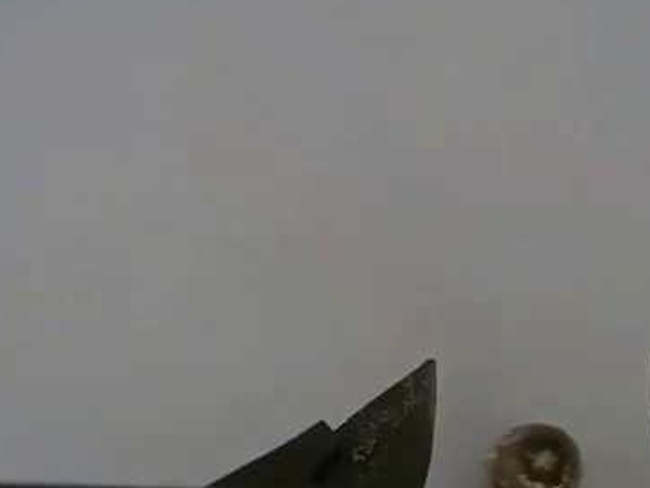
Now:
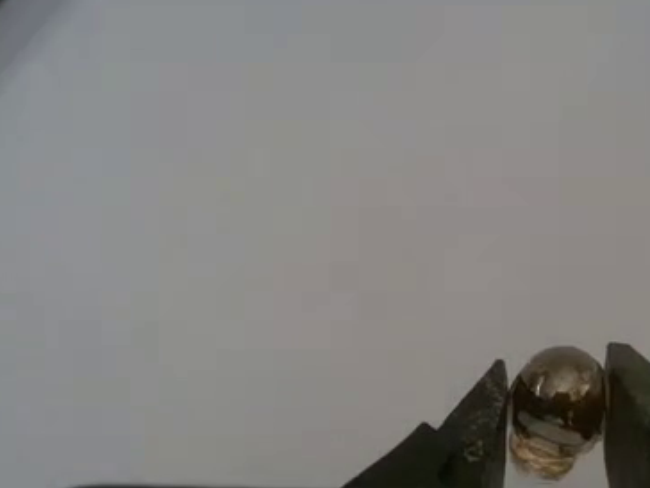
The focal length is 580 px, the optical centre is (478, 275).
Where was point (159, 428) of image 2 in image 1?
[63, 469]
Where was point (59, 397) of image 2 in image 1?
out of view
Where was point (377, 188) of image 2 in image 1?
[337, 170]
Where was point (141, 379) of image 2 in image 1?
[42, 408]
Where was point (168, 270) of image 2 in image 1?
[79, 272]
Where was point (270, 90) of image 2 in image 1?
[208, 56]
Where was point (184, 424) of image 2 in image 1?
[95, 463]
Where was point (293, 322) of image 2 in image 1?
[234, 333]
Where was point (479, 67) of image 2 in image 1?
[456, 29]
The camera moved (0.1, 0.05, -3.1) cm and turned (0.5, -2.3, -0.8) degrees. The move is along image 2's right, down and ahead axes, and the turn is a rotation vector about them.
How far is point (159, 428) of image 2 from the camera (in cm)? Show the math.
Match in image 1: (63, 469)
Lens distortion: small
Corrected for the turn = (63, 469) rotated by (-0.5, 2.3, 0.8) degrees = (94, 464)
Shift in x = 94 - 159 = -65 px
Pixels from centre = 94 - 478 = -384 px
Depth = (focal length * move right - pixels from centre * move ahead) / shift = (580 * 0.1 - (-384) * (-3.1)) / (-65) = (58 - 1190.4) / (-65) = -1132.4 / (-65) = 17.4 cm
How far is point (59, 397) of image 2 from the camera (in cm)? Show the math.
Match in image 1: out of view, so can't triangulate
Depth by eye ~ 17.1 cm
